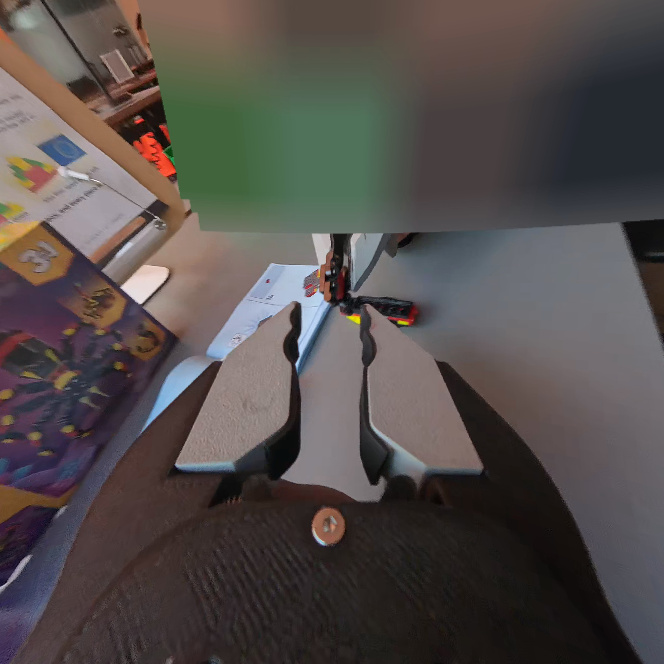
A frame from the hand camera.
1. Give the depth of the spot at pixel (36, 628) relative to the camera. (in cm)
It's about 4.2cm away.
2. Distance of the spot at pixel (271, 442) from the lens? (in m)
Its depth is about 0.068m.
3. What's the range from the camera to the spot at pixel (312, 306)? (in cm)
The camera is 26.6cm from the spot at pixel (312, 306).
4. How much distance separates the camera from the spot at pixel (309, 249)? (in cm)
It's 33.5cm away.
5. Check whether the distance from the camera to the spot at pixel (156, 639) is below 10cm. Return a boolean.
true
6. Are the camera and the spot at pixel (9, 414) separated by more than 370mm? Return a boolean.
false
